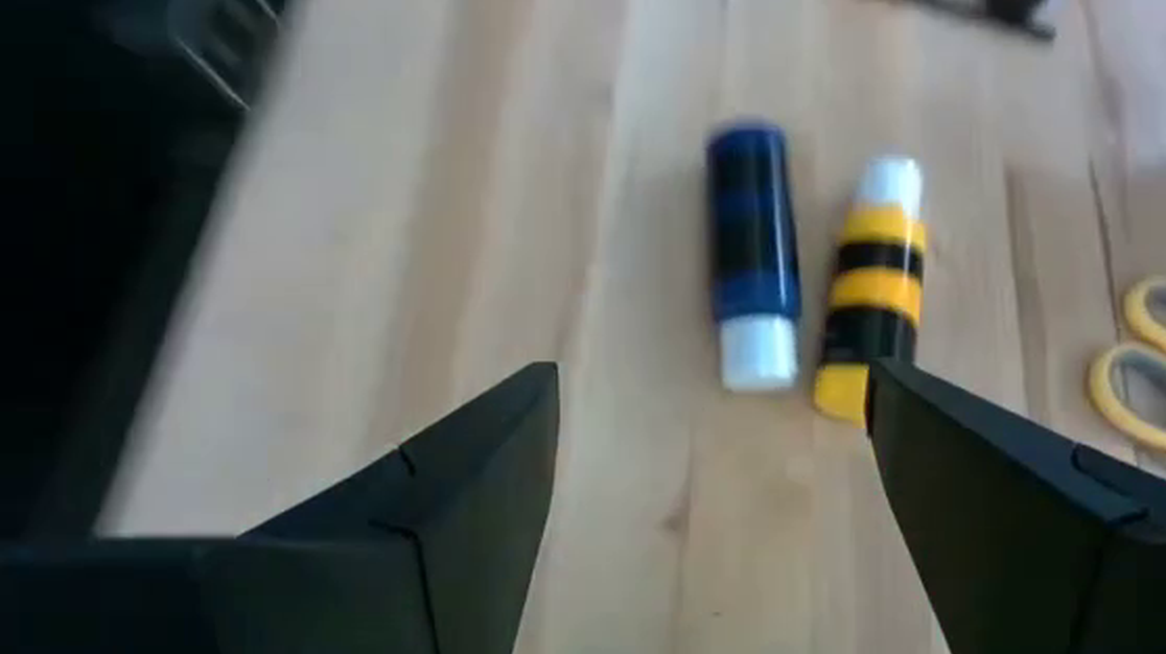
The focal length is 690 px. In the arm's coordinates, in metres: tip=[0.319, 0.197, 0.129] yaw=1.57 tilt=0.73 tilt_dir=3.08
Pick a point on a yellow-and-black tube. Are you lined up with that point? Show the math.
Yellow-and-black tube: pixel (874, 295)
Spot straight below the gripper: (668, 483)
Gap right in the picture ≈ 0.072 m
Gap up in the picture ≈ 0.063 m
Picture right, in the arm's axes = (cos(yaw), sin(yaw)) = (cos(1.57), sin(1.57)) = (0.001, 1.000)
Picture up, in the arm's axes = (-sin(yaw), cos(yaw)) = (-1.000, 0.001)
Move = gap right · picture right + gap up · picture up = 0.072 · (0.001, 1.000) + 0.063 · (-1.000, 0.001) = (-0.063, 0.072) m
Target = tip + move = (0.319, 0.197) + (-0.063, 0.072) = (0.256, 0.269) m
Distance to move = √((-0.063)² + 0.072²) = 0.096 m
Lined up (within 0.02 m)? 0.096 ≥ 0.02, so no
